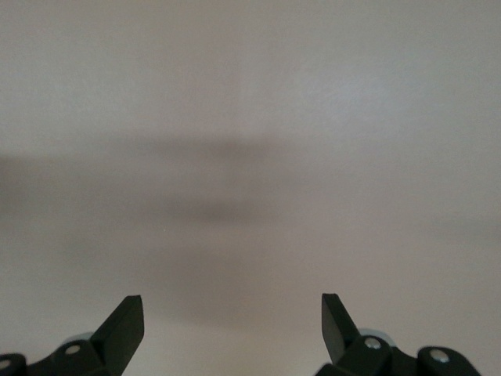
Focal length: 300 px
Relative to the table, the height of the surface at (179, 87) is 0.0 cm.
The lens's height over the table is 44.8 cm.
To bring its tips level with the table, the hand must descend 30.3 cm.
